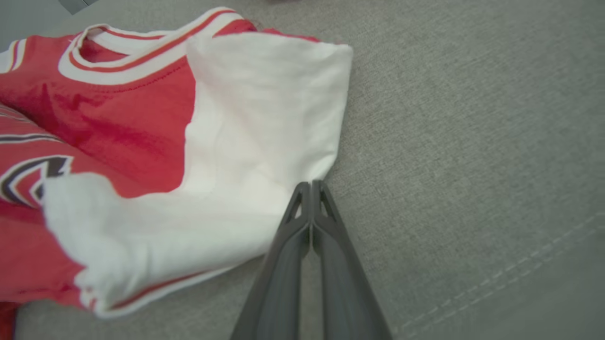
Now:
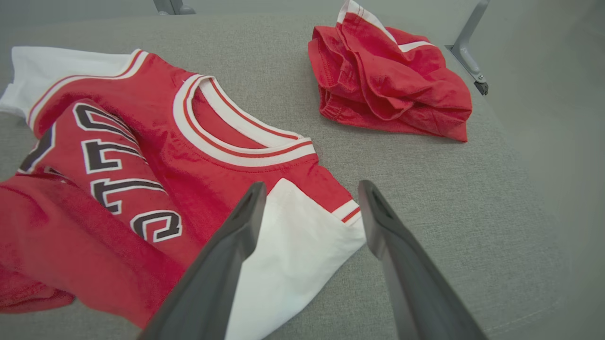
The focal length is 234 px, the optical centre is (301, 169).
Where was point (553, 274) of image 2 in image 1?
out of view
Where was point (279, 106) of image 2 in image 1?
[194, 7]
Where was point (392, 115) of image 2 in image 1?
out of view
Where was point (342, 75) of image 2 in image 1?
out of view
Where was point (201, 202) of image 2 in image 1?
[119, 151]
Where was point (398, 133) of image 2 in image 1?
out of view
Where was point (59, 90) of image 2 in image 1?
out of view
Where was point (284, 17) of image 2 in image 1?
out of view
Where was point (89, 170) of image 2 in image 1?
out of view
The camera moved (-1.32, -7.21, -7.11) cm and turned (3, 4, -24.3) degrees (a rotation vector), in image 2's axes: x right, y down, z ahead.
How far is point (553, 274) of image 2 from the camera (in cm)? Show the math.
In image 1: out of view, so can't triangulate
Depth by eye ≈ 18.6 cm
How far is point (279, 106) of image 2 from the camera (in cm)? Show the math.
In image 1: (194, 7)
Lens distortion: small
Corrected for the turn = (194, 7) rotated by (-3, -4, 24.3) degrees = (252, -11)
Shift in y = -11 − 106 = -117 px
Pixels from centre = -11 − 169 = -180 px
Depth = (focal length × move down − pixels from centre × move ahead) ÷ shift = (234 × (-7.21) − (-180) × (-7.11)) ÷ (-117) = (-1687.14 − 1279.8) ÷ (-117) = -2966.94 ÷ (-117) = 25.4 cm
